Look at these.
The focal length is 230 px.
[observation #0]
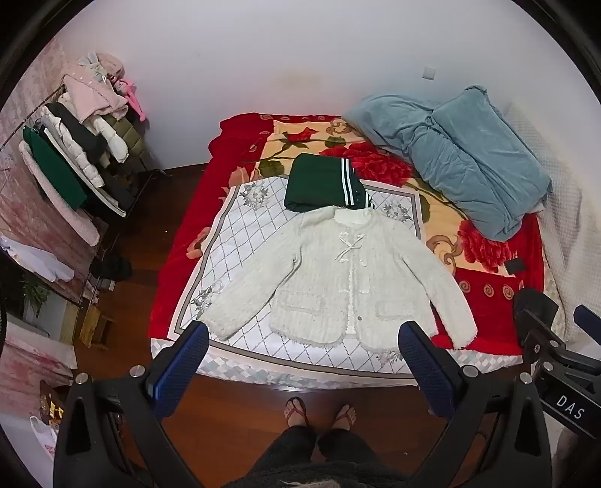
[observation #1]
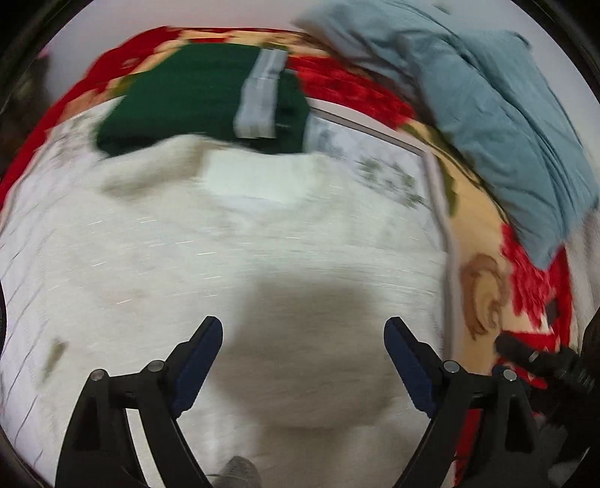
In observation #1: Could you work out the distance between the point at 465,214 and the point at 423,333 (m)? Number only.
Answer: 0.349
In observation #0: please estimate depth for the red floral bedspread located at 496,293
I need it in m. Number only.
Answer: 0.728
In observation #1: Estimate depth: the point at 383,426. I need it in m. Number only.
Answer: 0.237
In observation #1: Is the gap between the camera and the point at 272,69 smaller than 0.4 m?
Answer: yes
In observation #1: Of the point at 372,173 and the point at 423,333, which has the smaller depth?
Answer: point at 423,333
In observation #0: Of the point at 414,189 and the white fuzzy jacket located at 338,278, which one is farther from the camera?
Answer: point at 414,189
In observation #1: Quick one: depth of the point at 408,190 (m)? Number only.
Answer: 0.435
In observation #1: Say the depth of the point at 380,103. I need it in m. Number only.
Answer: 0.460
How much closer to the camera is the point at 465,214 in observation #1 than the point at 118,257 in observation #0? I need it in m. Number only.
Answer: 0.885
